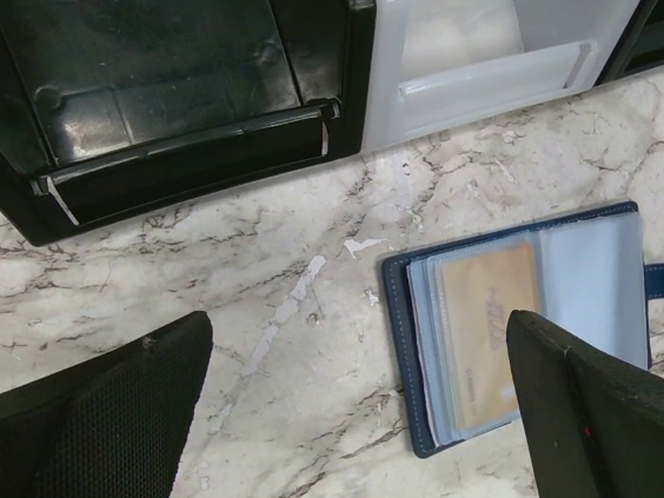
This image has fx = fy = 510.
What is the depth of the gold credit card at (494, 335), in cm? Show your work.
Real size ≈ 8.6 cm
Edges: (484, 254), (504, 416)
Size in pixels = sqrt((504 - 484)^2 + (416 - 254)^2) = 163 px
Depth = focal length * real size / size in pixels = 510 * 8.6 / 163 = 26.9 cm
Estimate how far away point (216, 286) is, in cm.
21.7
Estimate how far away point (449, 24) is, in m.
0.243
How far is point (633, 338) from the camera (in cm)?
28.5
